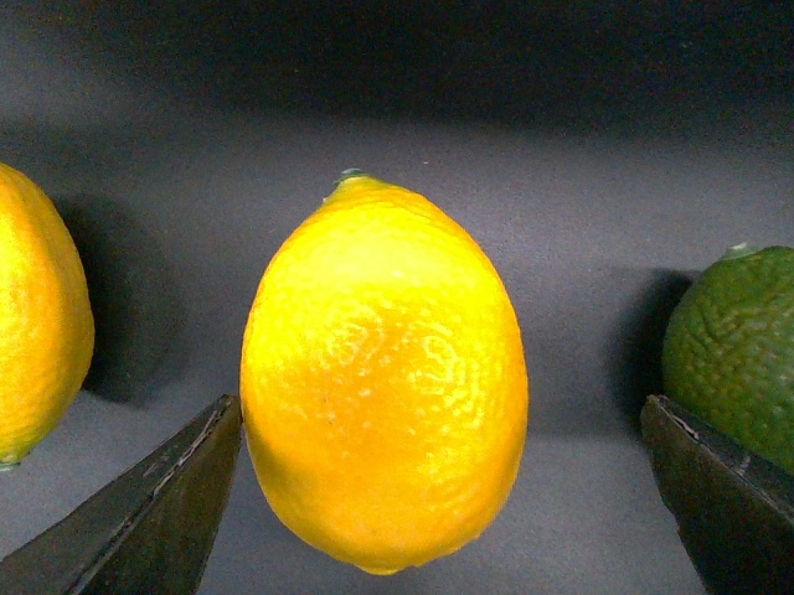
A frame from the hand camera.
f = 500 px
Is it false that the lime sits right of the photo's centre?
No

Seen from behind a backlit sign showing this photo, does the lemon appear to the left or right of the lime?
Right

